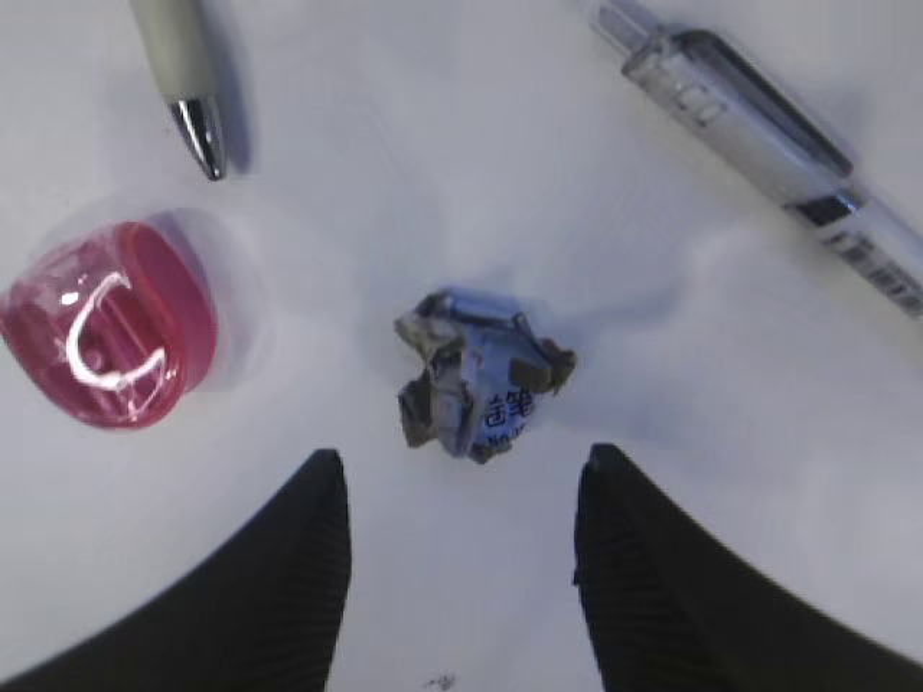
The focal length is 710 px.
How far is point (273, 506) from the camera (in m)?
0.095
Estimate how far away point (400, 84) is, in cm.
14.6
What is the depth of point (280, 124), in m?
0.150
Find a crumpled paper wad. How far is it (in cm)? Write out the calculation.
Position in the image: (479, 375)
Edges: (407, 439), (520, 304)
Span in pixels = √((520 − 407)² + (439 − 304)²) = 176 px
Actual span ≈ 3.9 cm
Distance from the camera = focal length × actual span ÷ span in pixels = 710 × 3.9 ÷ 176 = 15.7 cm
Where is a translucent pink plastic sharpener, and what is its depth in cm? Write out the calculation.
Position in the image: (108, 339)
Edges: (47, 256), (185, 394)
Span in pixels = √((185 − 47)² + (394 − 256)²) = 195 px
Actual span ≈ 4.0 cm
Distance from the camera = focal length × actual span ÷ span in pixels = 710 × 4.0 ÷ 195 = 14.6 cm
